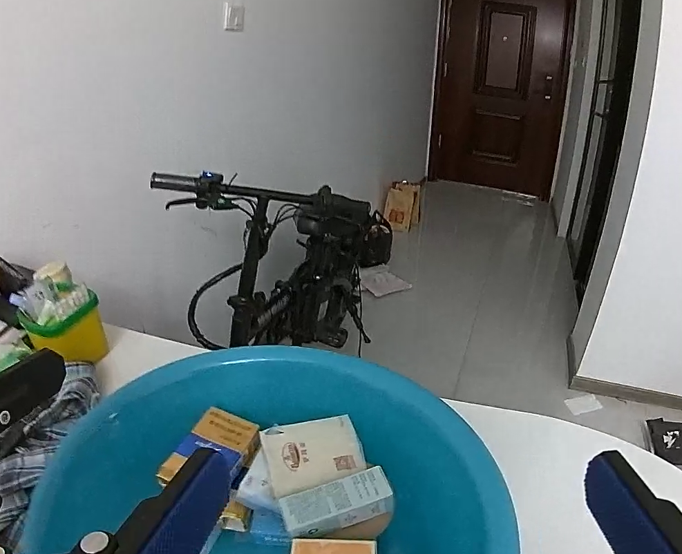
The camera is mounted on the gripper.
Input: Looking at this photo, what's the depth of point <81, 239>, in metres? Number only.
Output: 0.9
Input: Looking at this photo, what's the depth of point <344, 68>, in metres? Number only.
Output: 1.9
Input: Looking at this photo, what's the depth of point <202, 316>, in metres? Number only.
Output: 1.3
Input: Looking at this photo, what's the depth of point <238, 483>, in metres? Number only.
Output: 0.3
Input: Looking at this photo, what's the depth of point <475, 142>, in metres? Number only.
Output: 3.8
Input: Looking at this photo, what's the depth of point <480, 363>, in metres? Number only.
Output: 1.6
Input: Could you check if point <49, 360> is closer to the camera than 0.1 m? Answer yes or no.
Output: no
